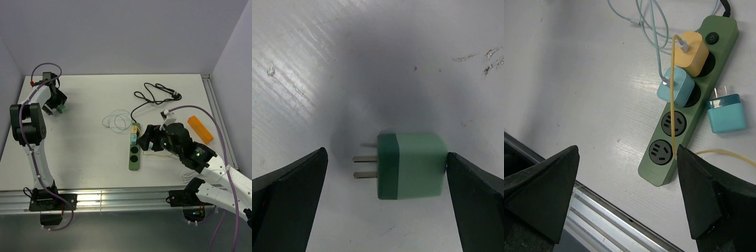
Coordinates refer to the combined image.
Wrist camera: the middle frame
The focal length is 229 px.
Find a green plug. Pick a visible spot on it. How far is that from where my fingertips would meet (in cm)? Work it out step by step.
Where the fingertips would meet: pixel (386, 156), depth ≈ 14.9 cm
Green plug: pixel (411, 164), depth ≈ 14.5 cm
Ahead = object depth - fingertip depth = 14.5 - 14.9 = -0.4 cm
Right of the fingertips ≈ 1.6 cm
Down from the fingertips ≈ 0.5 cm
Distance = √(ahead² + right² + down²) = √((-0.4)² + 1.6² + 0.5²) = 1.7 cm
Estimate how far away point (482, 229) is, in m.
0.088
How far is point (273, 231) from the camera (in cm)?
8.5
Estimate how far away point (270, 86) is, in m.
0.140
